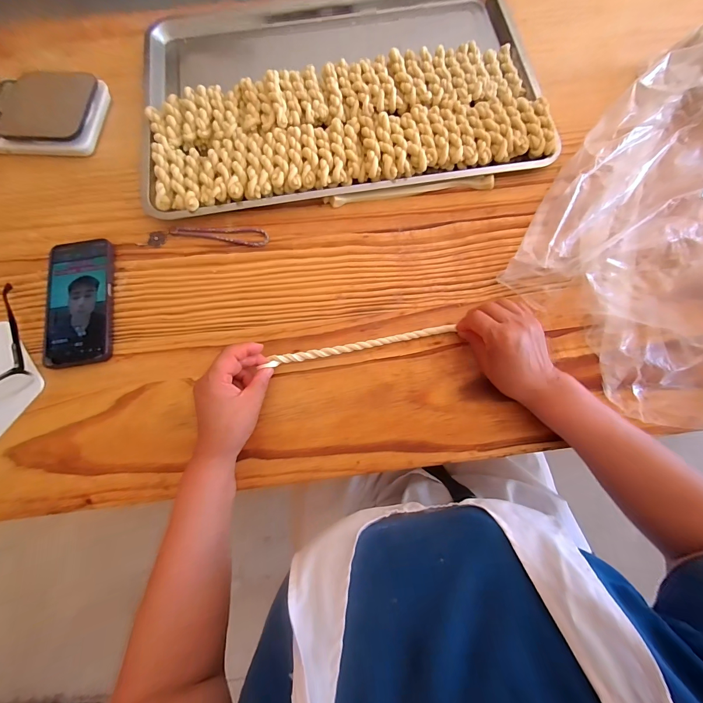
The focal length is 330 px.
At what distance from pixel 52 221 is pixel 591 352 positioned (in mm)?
704

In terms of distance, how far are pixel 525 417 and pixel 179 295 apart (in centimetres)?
43.7

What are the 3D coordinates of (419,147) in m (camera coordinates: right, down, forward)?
(0.090, -0.267, 0.430)

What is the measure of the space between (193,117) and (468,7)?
457 mm

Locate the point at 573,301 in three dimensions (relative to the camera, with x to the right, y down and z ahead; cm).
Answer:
(26.5, -6.0, 39.4)

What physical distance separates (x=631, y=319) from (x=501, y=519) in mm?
278

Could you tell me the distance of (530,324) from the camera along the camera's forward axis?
0.34 m

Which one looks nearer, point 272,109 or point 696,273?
point 696,273

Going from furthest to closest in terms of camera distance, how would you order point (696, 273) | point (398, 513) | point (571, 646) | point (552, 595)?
1. point (696, 273)
2. point (398, 513)
3. point (552, 595)
4. point (571, 646)

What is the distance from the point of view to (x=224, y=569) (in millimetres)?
335

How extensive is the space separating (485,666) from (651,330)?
1.213 ft

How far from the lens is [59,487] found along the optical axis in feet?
1.23

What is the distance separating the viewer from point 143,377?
0.40m

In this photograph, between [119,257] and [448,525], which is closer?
[448,525]

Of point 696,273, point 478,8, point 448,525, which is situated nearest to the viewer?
point 448,525

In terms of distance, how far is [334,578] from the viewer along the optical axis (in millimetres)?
258

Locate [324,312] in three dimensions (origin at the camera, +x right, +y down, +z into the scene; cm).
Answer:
(-3.4, -4.8, 41.6)

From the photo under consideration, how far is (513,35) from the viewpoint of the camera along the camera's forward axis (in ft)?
1.57

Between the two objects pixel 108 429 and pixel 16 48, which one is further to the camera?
pixel 16 48

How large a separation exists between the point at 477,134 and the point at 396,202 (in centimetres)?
14.2

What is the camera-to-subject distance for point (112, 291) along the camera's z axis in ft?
1.38

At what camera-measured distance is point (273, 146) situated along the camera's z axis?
0.44 meters

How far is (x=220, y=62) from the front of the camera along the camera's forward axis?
520 millimetres
